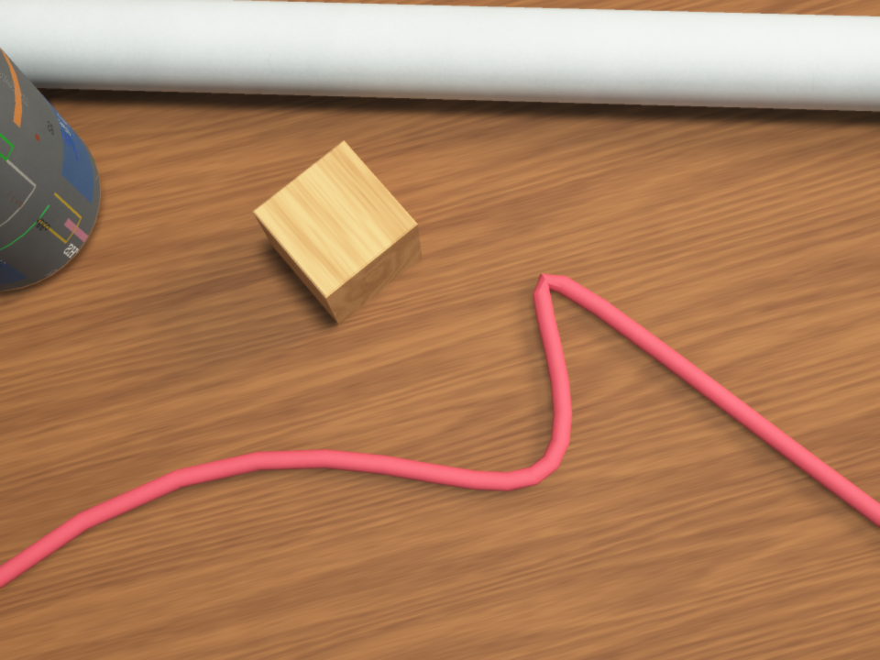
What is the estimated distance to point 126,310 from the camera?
0.289 m

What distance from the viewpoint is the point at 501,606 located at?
26.9 centimetres

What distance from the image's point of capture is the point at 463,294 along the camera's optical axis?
288 mm

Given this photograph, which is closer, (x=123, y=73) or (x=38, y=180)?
(x=38, y=180)

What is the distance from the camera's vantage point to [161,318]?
28.8cm

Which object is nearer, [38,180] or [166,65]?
[38,180]

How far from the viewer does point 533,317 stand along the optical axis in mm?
286

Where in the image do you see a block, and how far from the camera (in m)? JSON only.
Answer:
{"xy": [341, 231], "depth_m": 0.262}

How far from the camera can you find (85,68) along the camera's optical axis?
28.4 centimetres

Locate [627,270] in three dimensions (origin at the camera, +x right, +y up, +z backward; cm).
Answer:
(5.2, 1.6, -28.9)

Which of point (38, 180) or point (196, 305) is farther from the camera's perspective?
point (196, 305)

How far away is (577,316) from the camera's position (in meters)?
0.286

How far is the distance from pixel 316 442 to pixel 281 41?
4.21 inches

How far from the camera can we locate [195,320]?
0.944 feet

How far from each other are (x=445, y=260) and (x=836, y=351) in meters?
0.108

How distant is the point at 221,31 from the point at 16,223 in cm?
7.4

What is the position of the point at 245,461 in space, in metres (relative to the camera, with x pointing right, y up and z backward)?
(-0.051, -0.034, -0.274)

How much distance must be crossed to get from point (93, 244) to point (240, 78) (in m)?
0.062
